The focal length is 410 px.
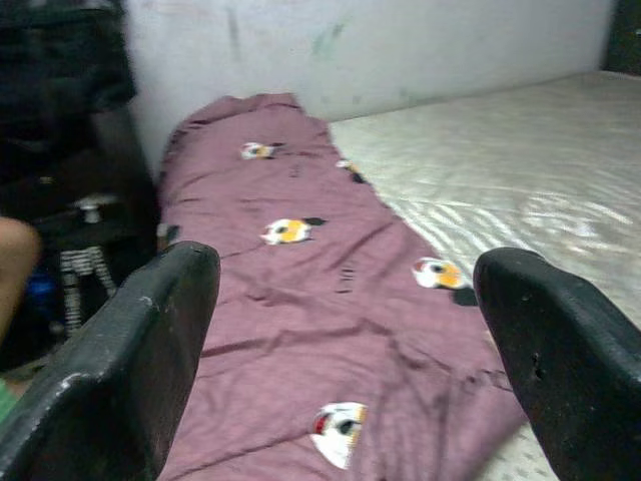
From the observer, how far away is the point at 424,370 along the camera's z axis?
431 mm

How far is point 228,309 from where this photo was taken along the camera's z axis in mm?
619

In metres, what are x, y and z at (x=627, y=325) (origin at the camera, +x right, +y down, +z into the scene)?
(0.046, 0.013, 0.061)

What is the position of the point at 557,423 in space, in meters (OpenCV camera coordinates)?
(0.041, 0.032, 0.070)

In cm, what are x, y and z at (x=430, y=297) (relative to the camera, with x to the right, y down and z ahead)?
(15.5, 8.2, 59.2)

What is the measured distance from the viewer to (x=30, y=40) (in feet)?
2.760

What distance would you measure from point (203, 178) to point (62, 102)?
0.332 meters

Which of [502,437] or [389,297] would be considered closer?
[502,437]

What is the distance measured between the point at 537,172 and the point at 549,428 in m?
0.981

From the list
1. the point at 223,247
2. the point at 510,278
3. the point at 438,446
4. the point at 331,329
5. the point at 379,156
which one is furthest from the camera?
the point at 379,156

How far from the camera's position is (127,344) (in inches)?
2.33

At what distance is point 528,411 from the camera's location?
79 millimetres

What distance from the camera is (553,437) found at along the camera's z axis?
72mm

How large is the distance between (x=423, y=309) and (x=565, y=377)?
0.519 meters

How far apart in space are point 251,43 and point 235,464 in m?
1.186

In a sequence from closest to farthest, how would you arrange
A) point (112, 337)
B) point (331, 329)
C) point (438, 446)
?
point (112, 337)
point (438, 446)
point (331, 329)

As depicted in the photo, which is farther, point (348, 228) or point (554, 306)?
point (348, 228)

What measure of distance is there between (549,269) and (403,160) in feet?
3.372

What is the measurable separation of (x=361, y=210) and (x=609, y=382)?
770 millimetres

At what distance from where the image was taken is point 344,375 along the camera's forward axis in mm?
488

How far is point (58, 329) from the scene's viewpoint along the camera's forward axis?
1.065 metres

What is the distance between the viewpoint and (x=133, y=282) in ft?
0.242
